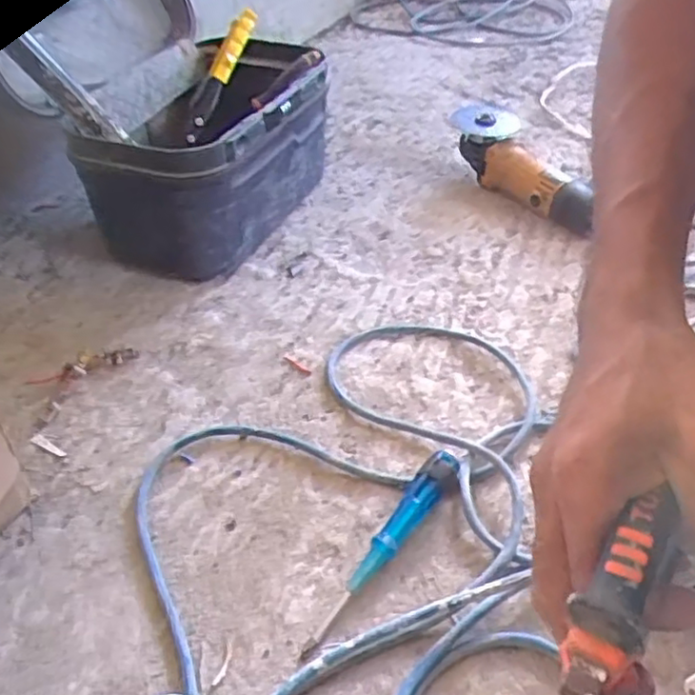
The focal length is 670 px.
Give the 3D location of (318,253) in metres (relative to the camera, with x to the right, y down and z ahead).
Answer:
(-0.036, -0.117, 0.831)

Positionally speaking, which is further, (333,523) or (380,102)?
(380,102)

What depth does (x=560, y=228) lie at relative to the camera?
86.3cm

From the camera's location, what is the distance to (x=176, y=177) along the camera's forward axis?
68.3 centimetres

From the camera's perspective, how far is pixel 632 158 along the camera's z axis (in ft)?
1.001

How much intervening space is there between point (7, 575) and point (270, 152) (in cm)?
50.8

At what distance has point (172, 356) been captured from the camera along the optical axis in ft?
2.272

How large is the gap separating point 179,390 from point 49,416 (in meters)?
0.119

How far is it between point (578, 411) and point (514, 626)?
29.0 cm

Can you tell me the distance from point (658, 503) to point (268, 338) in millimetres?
517

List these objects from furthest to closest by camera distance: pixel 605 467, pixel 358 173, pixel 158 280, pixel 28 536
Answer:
pixel 358 173, pixel 158 280, pixel 28 536, pixel 605 467

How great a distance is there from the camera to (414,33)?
135.0 centimetres

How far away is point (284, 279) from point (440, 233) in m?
0.227

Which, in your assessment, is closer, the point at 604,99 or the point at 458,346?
the point at 604,99

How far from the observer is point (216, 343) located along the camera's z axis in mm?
709

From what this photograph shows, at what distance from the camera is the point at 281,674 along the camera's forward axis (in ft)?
1.517

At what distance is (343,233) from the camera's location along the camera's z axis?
868mm

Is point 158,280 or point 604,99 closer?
point 604,99

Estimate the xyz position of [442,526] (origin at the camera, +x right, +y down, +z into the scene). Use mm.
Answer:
(78, 148, 549)

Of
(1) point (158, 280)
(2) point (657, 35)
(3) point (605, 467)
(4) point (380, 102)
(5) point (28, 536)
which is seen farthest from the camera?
(4) point (380, 102)

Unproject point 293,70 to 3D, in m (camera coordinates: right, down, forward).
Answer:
(-0.069, -0.355, 0.856)

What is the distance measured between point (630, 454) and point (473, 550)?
31.3cm

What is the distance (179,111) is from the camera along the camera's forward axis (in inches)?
33.22
